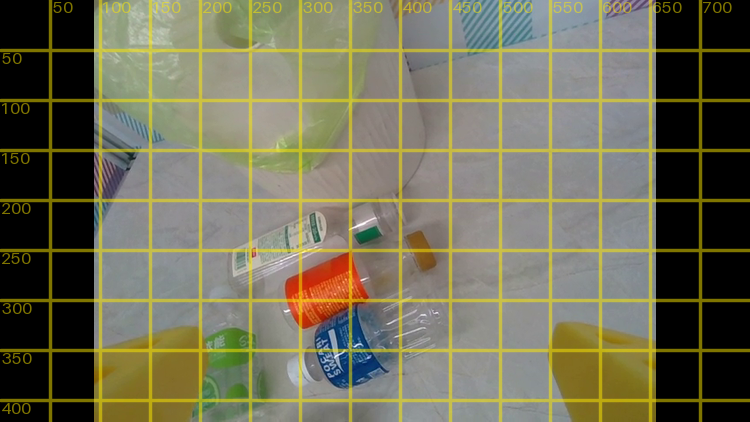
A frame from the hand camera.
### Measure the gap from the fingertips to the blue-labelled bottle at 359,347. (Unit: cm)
roughly 21.3 cm

